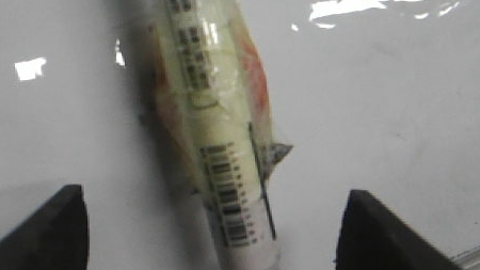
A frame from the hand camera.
> What lateral and vertical jog brings the TCP onto the line toward the marker at 211,93? Tell me briefly.
You'd go 0.0 inches left and 1.2 inches up.
